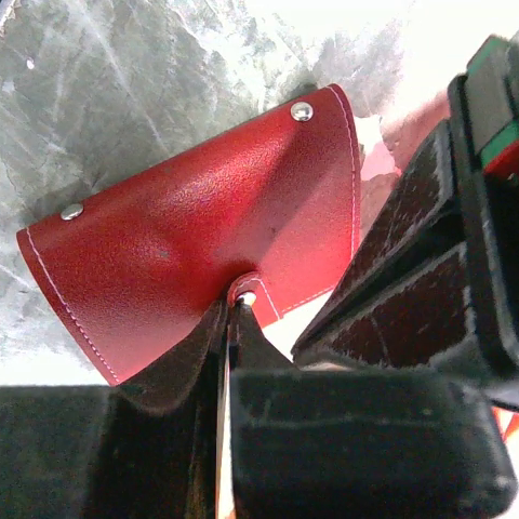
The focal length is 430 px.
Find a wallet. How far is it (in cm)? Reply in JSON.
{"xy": [252, 211], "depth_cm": 13.8}
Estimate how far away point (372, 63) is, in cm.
14.4
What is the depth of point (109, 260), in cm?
12.6
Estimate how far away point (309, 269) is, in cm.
15.9
